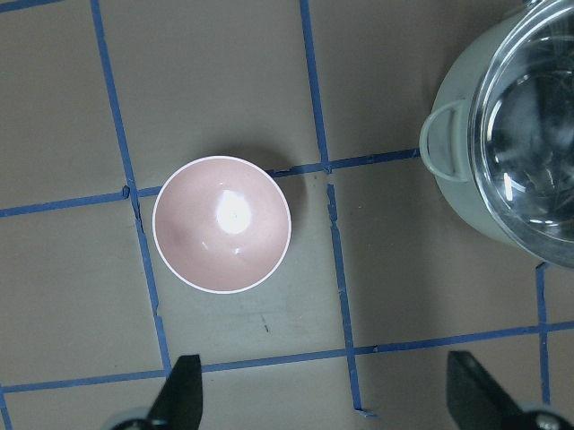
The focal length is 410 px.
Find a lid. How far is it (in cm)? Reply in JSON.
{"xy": [521, 138], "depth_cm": 42.9}
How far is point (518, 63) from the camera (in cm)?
41.2
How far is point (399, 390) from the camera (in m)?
0.53
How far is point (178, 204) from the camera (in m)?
0.47
